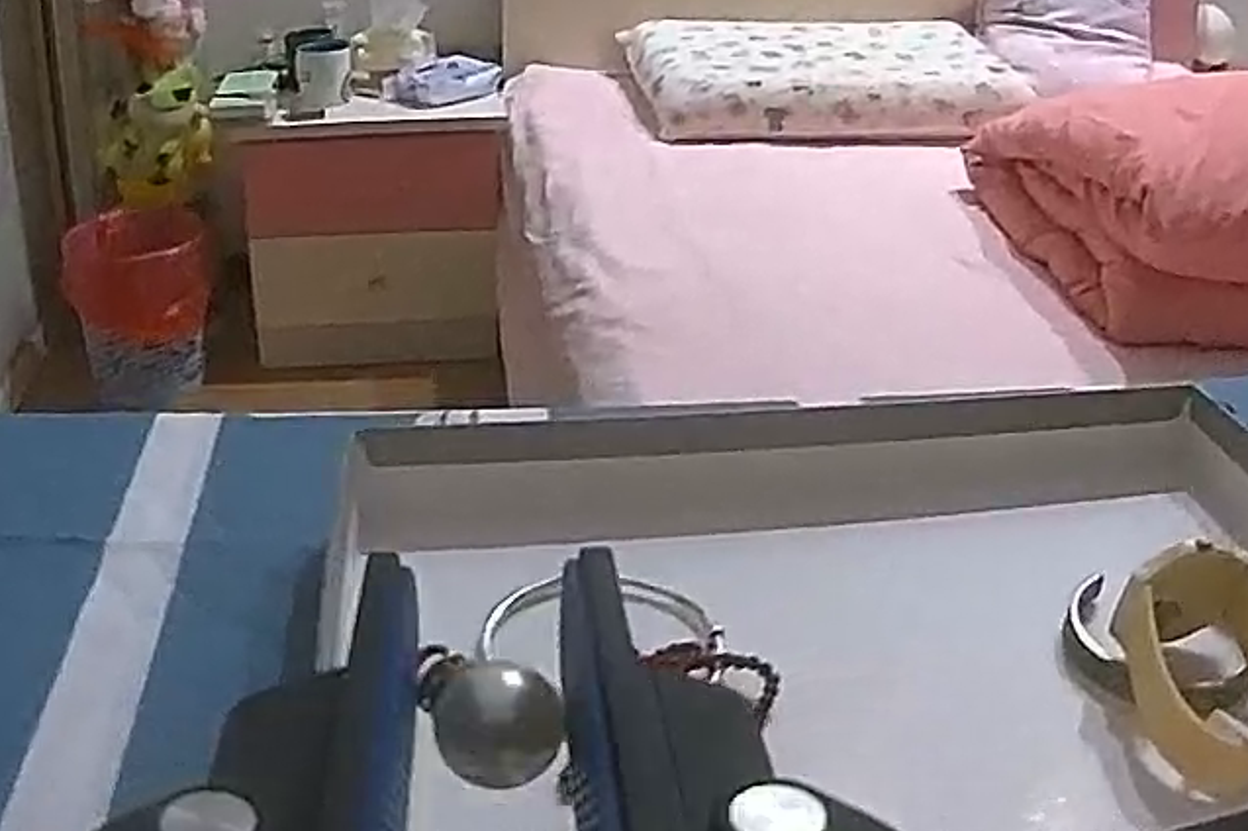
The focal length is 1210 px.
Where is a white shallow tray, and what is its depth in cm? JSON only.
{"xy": [902, 553], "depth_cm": 37.9}
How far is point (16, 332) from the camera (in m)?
2.043
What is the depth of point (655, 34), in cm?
204.4
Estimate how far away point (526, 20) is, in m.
2.179
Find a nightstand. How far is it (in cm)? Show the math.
Location: (369, 208)
Edge pixels: (361, 103), (372, 363)
Size in the image = √((372 − 361)² + (363 − 103)²) = 260 px
Physical size ≈ 45.8 cm
Depth = focal length × physical size ÷ size in the image = 1210 × 45.8 ÷ 260 = 213.1 cm
